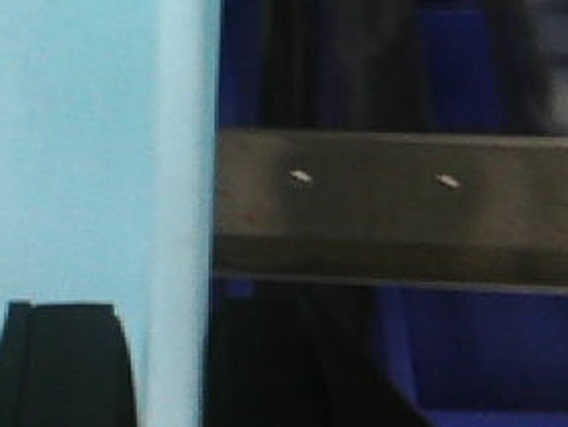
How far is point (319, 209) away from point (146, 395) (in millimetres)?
347

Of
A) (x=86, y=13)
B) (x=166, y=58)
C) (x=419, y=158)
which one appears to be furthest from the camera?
(x=419, y=158)

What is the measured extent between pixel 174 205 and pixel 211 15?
0.022m

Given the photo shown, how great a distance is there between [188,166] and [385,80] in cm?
36.0

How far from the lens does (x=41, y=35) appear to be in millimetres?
182

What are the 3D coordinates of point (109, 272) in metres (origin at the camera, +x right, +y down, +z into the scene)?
(-0.034, 0.012, 0.198)

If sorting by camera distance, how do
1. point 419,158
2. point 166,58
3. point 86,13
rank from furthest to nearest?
point 419,158, point 86,13, point 166,58

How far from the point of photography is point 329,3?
0.494 m

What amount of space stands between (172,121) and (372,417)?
43 mm

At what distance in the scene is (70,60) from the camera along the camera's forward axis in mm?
185

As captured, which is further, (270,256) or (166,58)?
(270,256)

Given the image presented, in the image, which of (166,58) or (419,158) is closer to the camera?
(166,58)

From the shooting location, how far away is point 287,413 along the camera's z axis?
0.091 meters

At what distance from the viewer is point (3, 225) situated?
18.7 cm

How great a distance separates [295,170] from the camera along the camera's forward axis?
16.85 inches

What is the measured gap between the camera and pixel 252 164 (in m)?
0.425

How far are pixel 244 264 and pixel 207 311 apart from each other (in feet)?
1.155

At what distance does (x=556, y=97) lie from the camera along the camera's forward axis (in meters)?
0.441

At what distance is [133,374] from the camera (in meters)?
0.096

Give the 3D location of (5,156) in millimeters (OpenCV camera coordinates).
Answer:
(-51, -10, 183)

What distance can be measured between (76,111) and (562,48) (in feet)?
1.032

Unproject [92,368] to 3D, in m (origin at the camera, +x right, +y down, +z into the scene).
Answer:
(-0.017, 0.014, 0.094)
